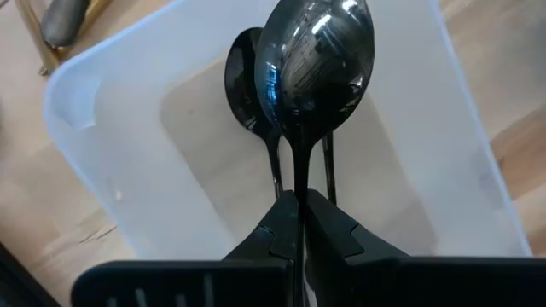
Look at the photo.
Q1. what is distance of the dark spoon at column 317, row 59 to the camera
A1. Approximately 0.084 metres

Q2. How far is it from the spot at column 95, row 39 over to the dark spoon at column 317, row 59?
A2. Approximately 0.126 metres

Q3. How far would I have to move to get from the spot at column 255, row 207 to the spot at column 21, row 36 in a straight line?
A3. Approximately 0.151 metres

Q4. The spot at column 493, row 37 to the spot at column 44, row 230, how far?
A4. Approximately 0.277 metres

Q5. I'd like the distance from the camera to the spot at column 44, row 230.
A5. Approximately 0.162 metres

